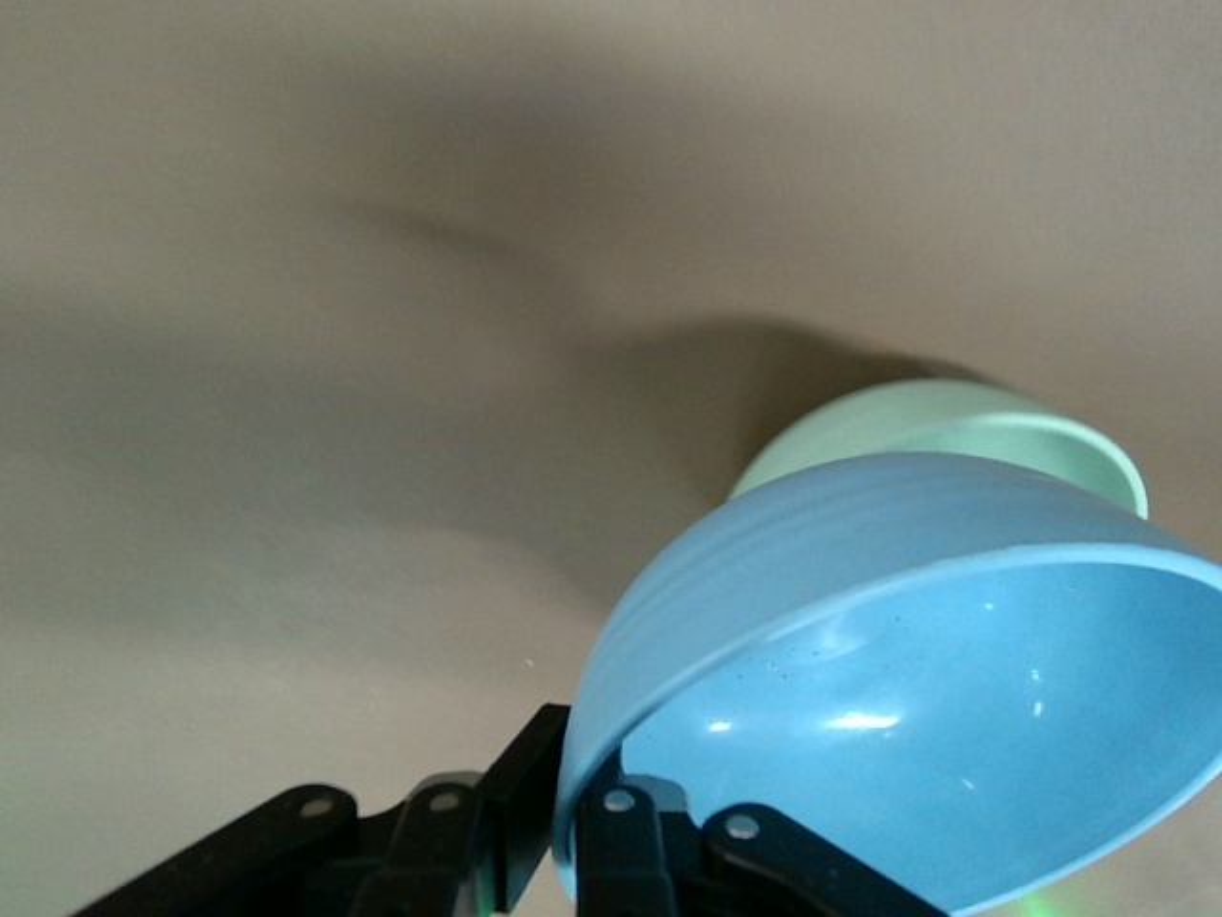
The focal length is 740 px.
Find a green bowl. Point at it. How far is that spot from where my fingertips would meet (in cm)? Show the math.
Where the fingertips would meet: pixel (570, 746), depth ~ 16.4 cm
Green bowl: pixel (993, 430), depth ~ 22.2 cm
Forward = object depth - fingertip depth = 22.2 - 16.4 = 5.8 cm
Right of the fingertips ~ 12.4 cm
Down from the fingertips ~ -7.3 cm
Distance = sqrt(forward**2 + right**2 + down**2) = sqrt(5.8**2 + 12.4**2 + (-7.3)**2) = 15.5 cm
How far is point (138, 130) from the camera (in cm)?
17.4
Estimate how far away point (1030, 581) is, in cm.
15.8
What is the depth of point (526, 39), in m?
0.173
